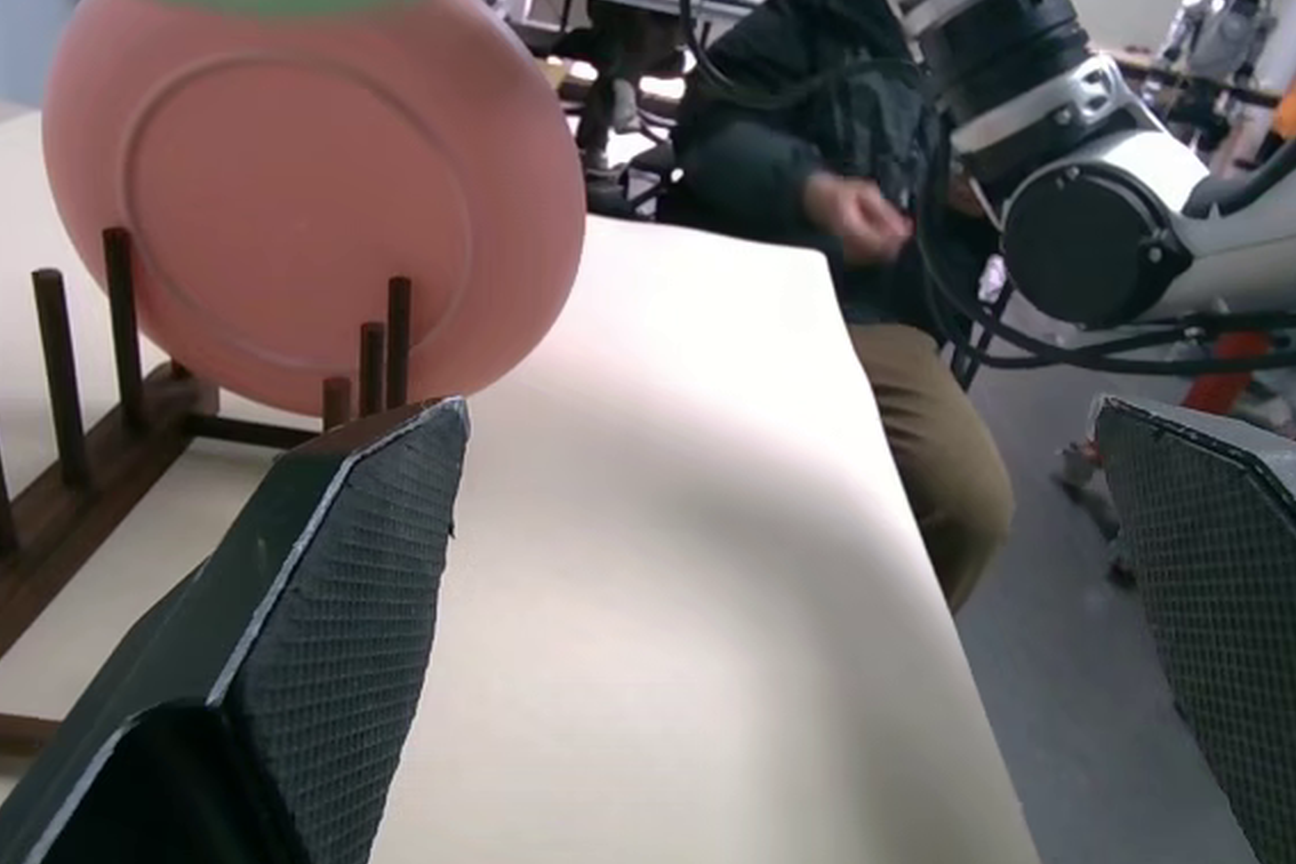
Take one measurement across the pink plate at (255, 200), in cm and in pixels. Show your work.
True size ≈ 19.4 cm
Edge pixels: (57, 206), (580, 192)
Apparent size = √((580 − 57)² + (206 − 192)²) = 523 px
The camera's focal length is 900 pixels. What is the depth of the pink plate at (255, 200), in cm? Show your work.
Depth = focal length × true size ÷ apparent size = 900 × 19.4 ÷ 523 = 33.4 cm
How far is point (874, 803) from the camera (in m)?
0.281
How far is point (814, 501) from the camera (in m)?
0.421
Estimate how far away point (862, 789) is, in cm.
28.6
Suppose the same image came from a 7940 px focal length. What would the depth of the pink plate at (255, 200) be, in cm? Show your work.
Depth = focal length × true size ÷ apparent size = 7940 × 19.4 ÷ 523 = 294.5 cm
